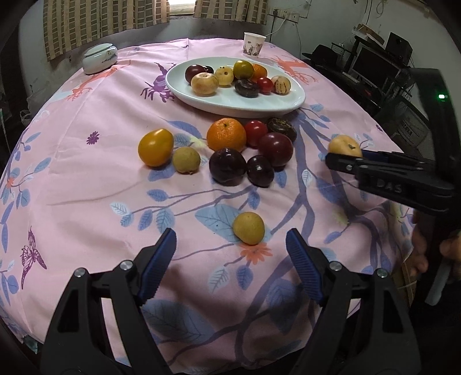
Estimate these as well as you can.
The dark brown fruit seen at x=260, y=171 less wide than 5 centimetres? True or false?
true

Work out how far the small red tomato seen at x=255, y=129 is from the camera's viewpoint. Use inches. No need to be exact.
about 8 inches

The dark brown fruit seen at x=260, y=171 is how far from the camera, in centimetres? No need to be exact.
about 17 centimetres

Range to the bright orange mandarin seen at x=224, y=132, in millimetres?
about 183 millimetres

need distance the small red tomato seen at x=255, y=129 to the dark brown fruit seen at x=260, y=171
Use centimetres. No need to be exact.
about 6 centimetres

